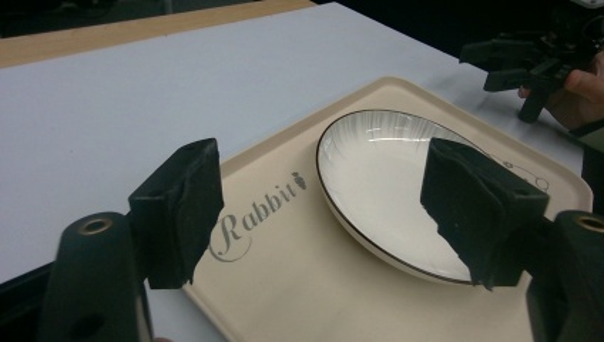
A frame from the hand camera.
### Locate the plate and estimate the distance from the camera (centimetres).
x=385, y=177, 29.1 cm

### am i right that the spot at pixel x=470, y=215 is further from camera than the spot at pixel x=214, y=96
True or false?
False

